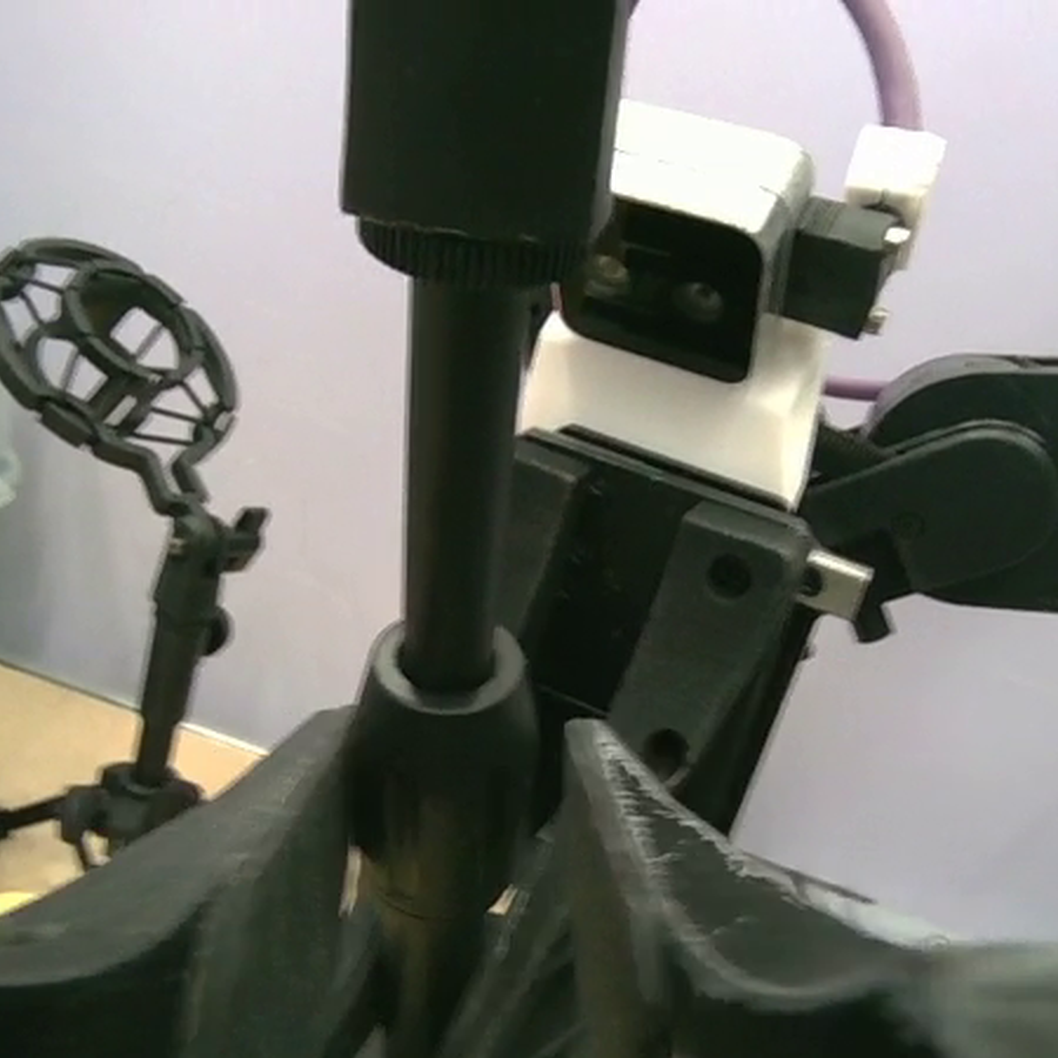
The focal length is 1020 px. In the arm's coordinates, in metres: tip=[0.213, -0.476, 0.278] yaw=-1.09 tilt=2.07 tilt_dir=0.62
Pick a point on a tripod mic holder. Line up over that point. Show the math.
Tripod mic holder: pixel (78, 316)
Going straight down, the gripper lands at: (395, 960)
Gap right in the picture ≈ -0.144 m
Gap up in the picture ≈ 0.221 m
Picture right, in the arm's axes = (cos(yaw), sin(yaw)) = (cos(-1.09), sin(-1.09)) = (0.462, -0.887)
Picture up, in the arm's axes = (-sin(yaw), cos(yaw)) = (0.887, 0.462)
Move = gap right × picture right + gap up × picture up = -0.144 × (0.462, -0.887) + 0.221 × (0.887, 0.462) = (0.129, 0.230) m
New position = tip + move = (0.213, -0.476) + (0.129, 0.230) = (0.342, -0.246) m
Length of the move = √(0.129² + 0.230²) = 0.264 m
Lined up before moving (within 0.02 m)? 0.264 ≥ 0.02, so no
